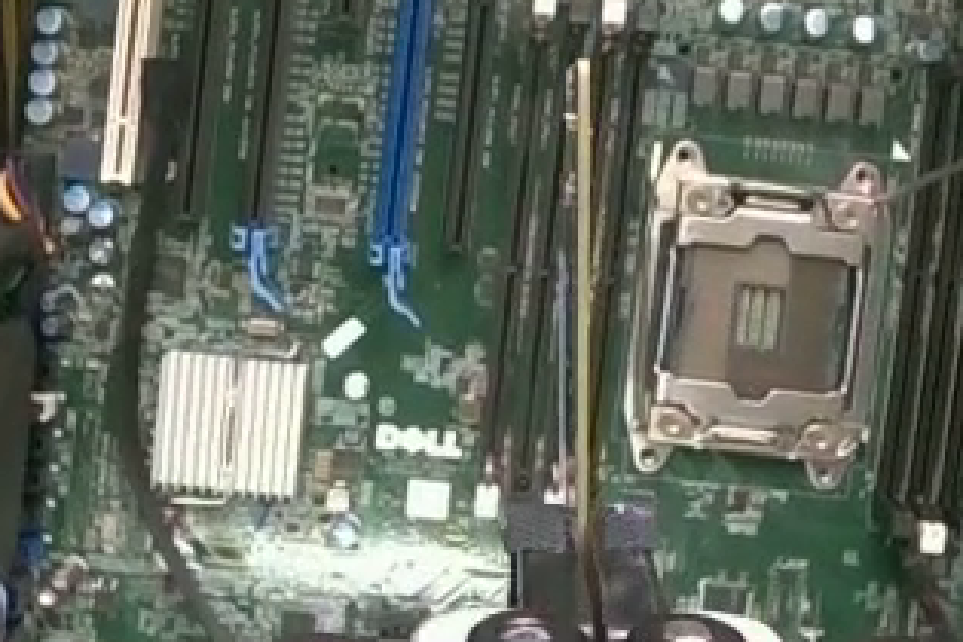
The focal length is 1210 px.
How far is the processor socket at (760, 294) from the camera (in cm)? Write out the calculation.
Real span ~ 8.3 cm
Edges: (743, 452), (773, 185)
Span in the image = sqrt((773 - 743)**2 + (452 - 185)**2) = 269 px
Distance = focal length * real span / span in the image = 1210 * 8.3 / 269 = 37.3 cm
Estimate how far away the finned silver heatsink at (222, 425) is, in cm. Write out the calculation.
Real span ~ 4.3 cm
Edges: (158, 419), (301, 433)
Span in the image = sqrt((301 - 158)**2 + (433 - 419)**2) = 144 px
Distance = focal length * real span / span in the image = 1210 * 4.3 / 144 = 36.1 cm
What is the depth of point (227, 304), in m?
0.370
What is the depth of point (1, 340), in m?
0.322
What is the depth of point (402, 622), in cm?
37.3
